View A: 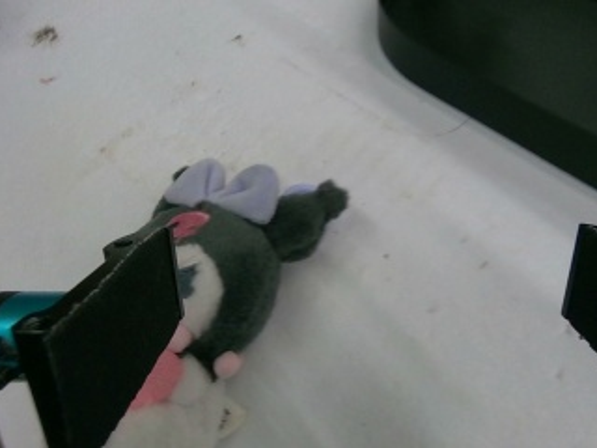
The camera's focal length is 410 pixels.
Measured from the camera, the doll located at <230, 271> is 0.144 m away.
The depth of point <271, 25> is 0.288 m.
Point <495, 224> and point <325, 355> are 0.100 m apart.
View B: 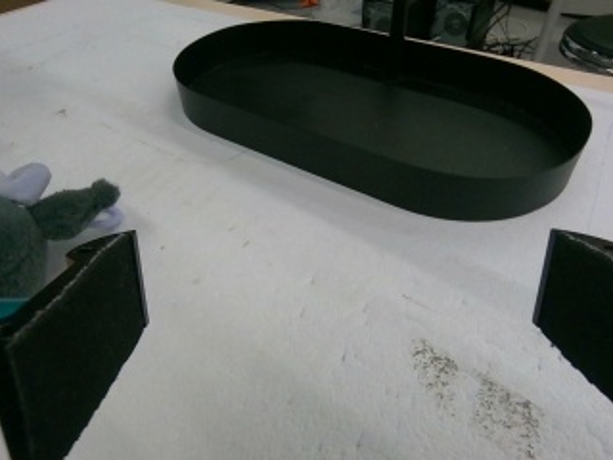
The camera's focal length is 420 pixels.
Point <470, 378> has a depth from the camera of 0.162 m.
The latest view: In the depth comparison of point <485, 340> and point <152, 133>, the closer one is point <485, 340>.
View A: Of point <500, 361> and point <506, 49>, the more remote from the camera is point <506, 49>.
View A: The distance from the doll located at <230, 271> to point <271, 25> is 0.214 m.
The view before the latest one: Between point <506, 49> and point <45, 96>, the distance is 0.305 m.
